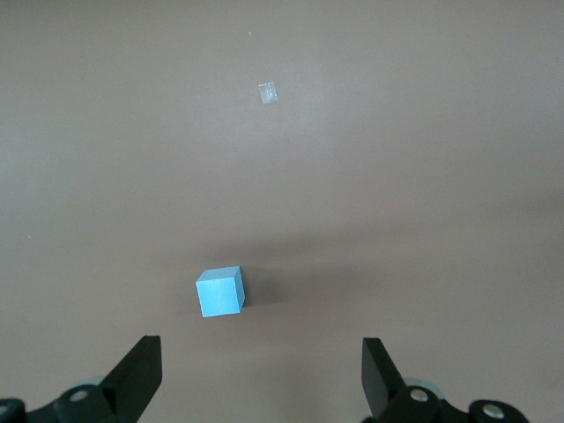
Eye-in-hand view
- estimated width of the sky-blue block at 218,285: 7 cm
- the sky-blue block at 218,285 depth (from camera): 53 cm
